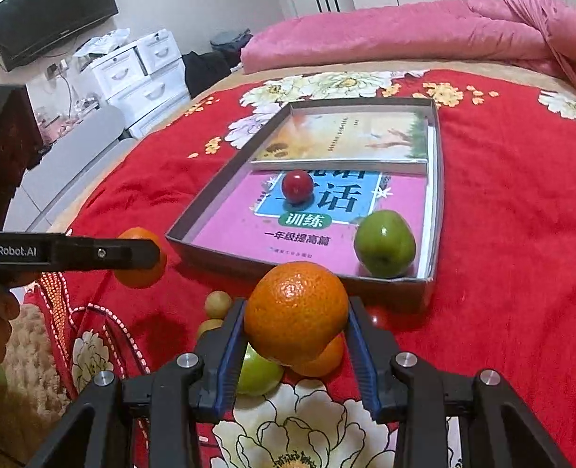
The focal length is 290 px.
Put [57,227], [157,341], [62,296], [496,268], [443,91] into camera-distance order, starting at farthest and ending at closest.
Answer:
1. [57,227]
2. [443,91]
3. [62,296]
4. [157,341]
5. [496,268]

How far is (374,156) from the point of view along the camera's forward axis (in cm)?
28.3

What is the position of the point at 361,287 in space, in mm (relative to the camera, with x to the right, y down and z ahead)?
(45, 33, 172)

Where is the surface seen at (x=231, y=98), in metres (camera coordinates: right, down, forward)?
(-0.128, -0.300, 0.584)

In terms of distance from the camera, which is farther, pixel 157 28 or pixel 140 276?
pixel 157 28

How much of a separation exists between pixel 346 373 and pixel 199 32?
248.4 cm

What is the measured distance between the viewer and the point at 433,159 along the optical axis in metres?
0.260

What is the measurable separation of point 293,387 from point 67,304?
0.300 m

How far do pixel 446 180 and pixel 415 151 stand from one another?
1.91 inches

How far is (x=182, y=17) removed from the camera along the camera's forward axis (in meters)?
1.626

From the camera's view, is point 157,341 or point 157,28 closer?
point 157,341

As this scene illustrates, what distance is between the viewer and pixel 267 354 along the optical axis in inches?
3.78

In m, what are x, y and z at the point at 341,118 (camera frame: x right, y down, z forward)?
(0.075, -0.163, 0.378)

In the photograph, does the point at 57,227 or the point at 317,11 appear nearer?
the point at 57,227

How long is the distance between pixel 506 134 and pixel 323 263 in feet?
0.901

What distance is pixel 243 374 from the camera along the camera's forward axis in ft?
0.514

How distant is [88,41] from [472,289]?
5.915 feet

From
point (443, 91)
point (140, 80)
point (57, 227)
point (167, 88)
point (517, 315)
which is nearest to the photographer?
point (517, 315)

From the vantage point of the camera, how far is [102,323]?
0.244m

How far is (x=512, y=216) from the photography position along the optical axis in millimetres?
192

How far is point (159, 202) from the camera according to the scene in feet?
1.283

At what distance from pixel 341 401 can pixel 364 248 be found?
97mm

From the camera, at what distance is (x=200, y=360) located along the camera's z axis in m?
0.076
